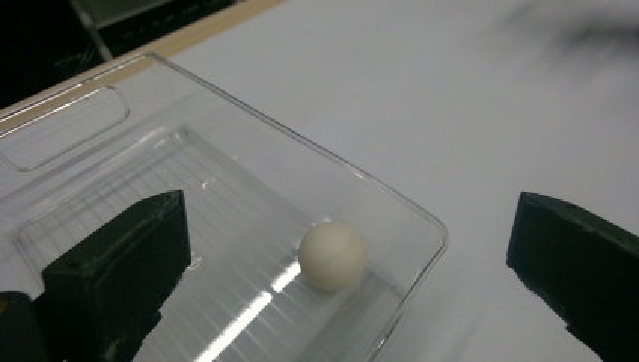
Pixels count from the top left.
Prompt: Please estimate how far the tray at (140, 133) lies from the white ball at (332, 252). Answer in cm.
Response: 25.0 cm

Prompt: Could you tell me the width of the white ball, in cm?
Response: 3.8 cm

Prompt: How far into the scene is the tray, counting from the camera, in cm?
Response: 32.5 cm

